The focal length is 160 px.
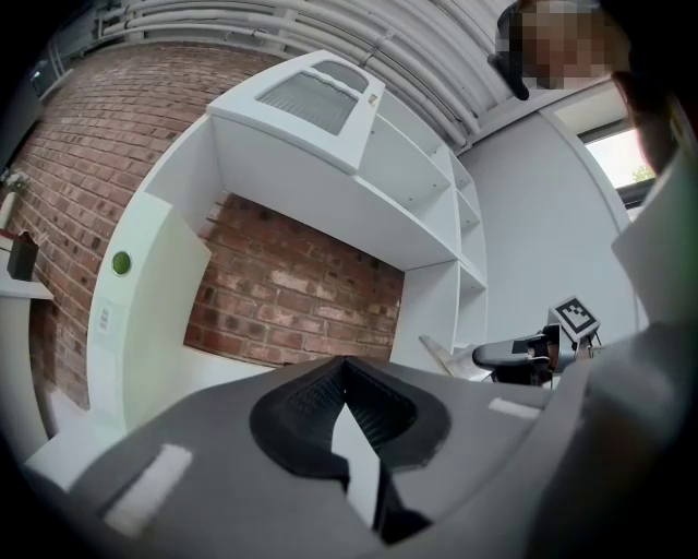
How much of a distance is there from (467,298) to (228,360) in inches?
34.91

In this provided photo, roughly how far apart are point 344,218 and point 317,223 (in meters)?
0.092

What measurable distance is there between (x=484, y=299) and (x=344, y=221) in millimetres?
645

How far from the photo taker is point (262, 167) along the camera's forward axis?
0.961 feet

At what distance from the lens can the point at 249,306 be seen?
1.453 feet

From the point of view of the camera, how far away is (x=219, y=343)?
386mm

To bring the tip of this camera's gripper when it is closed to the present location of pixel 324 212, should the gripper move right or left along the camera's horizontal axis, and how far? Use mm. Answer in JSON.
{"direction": "left", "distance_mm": 61}

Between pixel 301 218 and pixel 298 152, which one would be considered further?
pixel 301 218

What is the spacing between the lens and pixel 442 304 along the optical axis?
459 millimetres

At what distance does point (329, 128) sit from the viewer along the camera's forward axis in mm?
264

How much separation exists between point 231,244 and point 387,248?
0.488m

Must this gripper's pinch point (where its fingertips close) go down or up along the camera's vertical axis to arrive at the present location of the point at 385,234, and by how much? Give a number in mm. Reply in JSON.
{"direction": "up", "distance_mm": 170}

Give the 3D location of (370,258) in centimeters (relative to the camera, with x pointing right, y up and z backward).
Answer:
(10.7, 7.5, -67.8)

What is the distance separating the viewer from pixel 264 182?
338 millimetres

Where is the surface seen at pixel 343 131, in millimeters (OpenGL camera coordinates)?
(-3, 291, -268)

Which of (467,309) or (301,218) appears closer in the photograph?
(301,218)

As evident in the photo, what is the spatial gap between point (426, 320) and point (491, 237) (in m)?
0.845

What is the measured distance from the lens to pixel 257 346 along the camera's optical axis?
438mm

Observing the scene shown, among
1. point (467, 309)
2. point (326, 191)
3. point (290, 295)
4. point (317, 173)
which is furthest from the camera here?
point (467, 309)

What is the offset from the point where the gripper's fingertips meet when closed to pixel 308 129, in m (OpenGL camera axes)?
(-0.073, 0.316, -0.122)

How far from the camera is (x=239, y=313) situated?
0.426 m

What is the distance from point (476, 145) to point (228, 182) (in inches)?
77.38

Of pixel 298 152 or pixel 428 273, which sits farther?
pixel 428 273

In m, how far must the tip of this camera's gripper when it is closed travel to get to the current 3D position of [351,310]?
0.502

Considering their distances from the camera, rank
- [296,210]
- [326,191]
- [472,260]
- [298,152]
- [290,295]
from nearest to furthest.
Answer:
[298,152] → [326,191] → [296,210] → [290,295] → [472,260]

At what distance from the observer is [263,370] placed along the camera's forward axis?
14.59 inches

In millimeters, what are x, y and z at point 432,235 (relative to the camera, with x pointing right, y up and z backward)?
(228, 106, -390)
